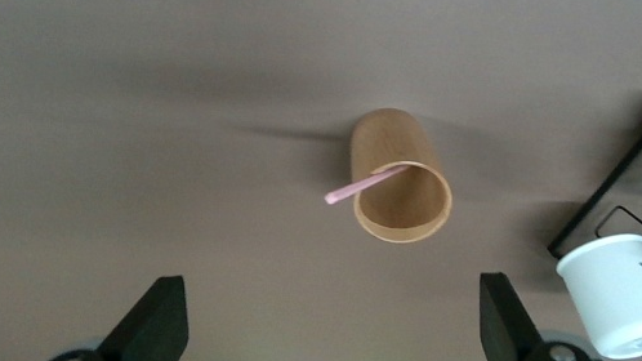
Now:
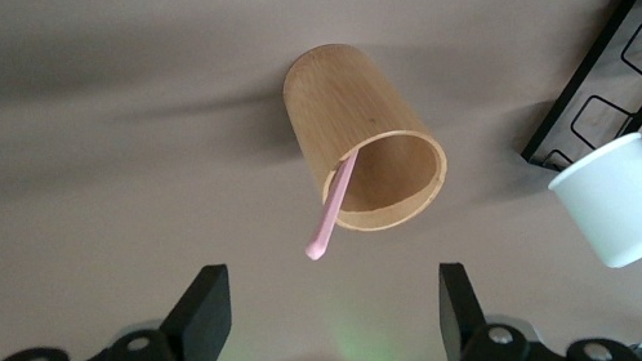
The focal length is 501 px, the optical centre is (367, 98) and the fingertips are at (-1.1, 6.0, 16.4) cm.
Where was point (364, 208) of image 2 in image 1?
[385, 224]
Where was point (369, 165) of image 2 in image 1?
[401, 201]
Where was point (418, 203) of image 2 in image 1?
[427, 229]
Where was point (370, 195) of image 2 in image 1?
[394, 219]
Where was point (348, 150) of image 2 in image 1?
[378, 167]
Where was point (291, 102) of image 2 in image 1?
[354, 141]
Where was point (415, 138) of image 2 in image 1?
[429, 173]
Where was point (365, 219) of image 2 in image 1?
[383, 231]
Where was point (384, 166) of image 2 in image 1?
[411, 203]
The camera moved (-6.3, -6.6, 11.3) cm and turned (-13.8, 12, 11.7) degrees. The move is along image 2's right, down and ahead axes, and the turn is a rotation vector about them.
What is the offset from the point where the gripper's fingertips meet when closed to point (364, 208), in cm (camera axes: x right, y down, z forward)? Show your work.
Same point in image 1: (385, 224)
Lens distortion: small
Corrected for the turn = (385, 224) rotated by (13.8, -12, -11.7) degrees = (293, 106)
Disparity in y = 106 − 208 = -102 px
Pixels from centre = 106 − 98 = 8 px
Depth = (focal length × move down − pixels from centre × move ahead) / disparity = (501 × (-6.6) − 8 × 11.3) / (-102) = (-3306.6 − 90.4) / (-102) = -3397 / (-102) = 33.3 cm
Right of the camera = (x − centre x) × depth / focal length = (364 − 367) × 33.3 / 501 = -0.2 cm
Down from the camera = (y − centre y) × depth / focal length = (208 − 98) × 33.3 / 501 = 7.3 cm
Offset = (right, down, depth) − fingertips = (-0.2, 7.3, 33.3) − (-1.1, 6.0, 16.4) = (0.9, 1.3, 16.9) cm
Would closing now pinch that exact spot? no
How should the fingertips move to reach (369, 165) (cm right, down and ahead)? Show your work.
Same point in image 1: (401, 201)
Lens distortion: small
Corrected for the turn = (401, 201) rotated by (13.8, -12, -11.7) degrees = (304, 81)
Disparity in y = 81 − 165 = -84 px
Pixels from centre = 81 − 98 = -17 px
Depth = (focal length × move down − pixels from centre × move ahead) / disparity = (501 × (-6.6) − (-17) × 11.3) / (-84) = (-3306.6 − (-192.1)) / (-84) = -3114.5 / (-84) = 37.1 cm
Right of the camera = (x − centre x) × depth / focal length = (369 − 367) × 37.1 / 501 = 0.1 cm
Down from the camera = (y − centre y) × depth / focal length = (165 − 98) × 37.1 / 501 = 5.0 cm
Offset = (right, down, depth) − fingertips = (0.1, 5.0, 37.1) − (-1.1, 6.0, 16.4) = (1.2, -1.0, 20.7) cm
Would closing now pinch that exact spot? no
